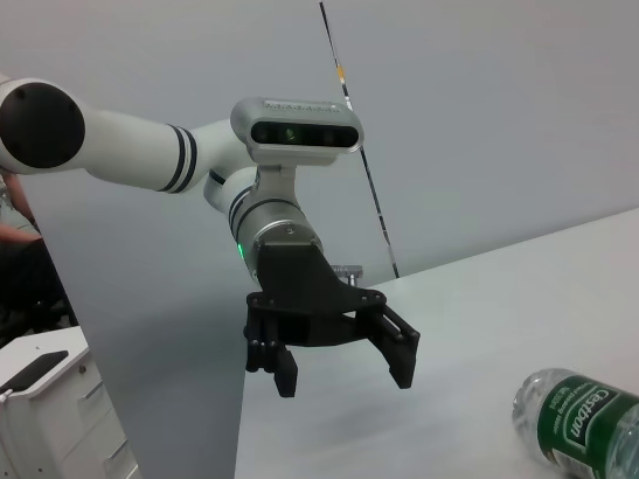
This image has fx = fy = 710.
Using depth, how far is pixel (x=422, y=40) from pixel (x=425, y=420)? About 18.3 inches
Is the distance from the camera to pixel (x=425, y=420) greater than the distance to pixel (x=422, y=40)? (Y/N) N
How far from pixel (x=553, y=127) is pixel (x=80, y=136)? About 23.0 inches
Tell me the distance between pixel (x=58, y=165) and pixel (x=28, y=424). About 45.7 inches
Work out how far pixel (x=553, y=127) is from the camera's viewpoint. About 34.2 inches
